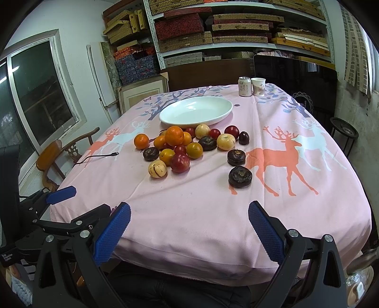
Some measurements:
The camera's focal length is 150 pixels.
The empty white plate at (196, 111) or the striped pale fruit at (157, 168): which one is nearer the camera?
Closer: the striped pale fruit
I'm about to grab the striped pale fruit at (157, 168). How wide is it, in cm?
I'd say 4.1 centimetres.
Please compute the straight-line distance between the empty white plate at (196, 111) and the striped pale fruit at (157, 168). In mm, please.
About 328 millimetres, straight-line.
